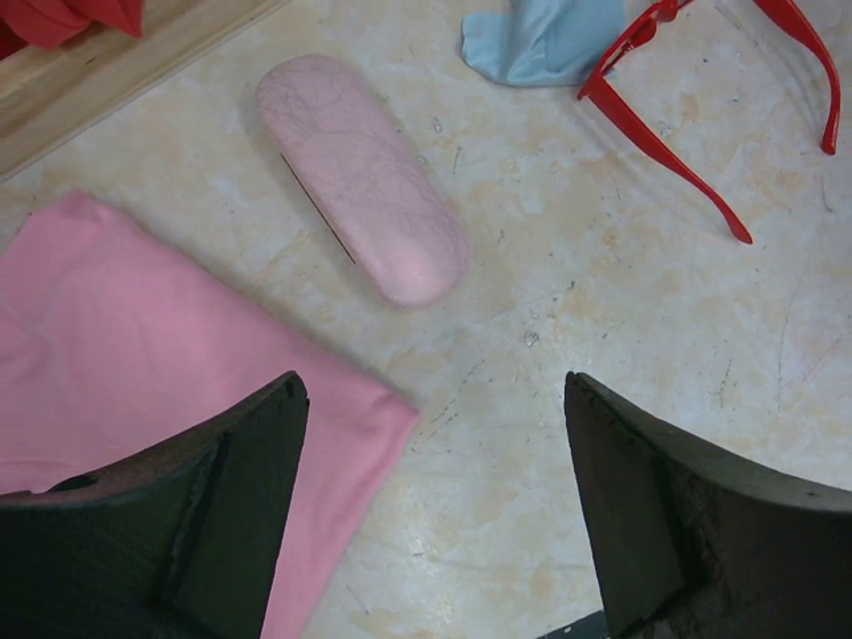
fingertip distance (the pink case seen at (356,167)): 7 in
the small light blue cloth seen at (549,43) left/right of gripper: right
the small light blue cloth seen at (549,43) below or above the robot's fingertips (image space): above
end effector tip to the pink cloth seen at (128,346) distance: 8 in
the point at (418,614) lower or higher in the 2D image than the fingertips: lower
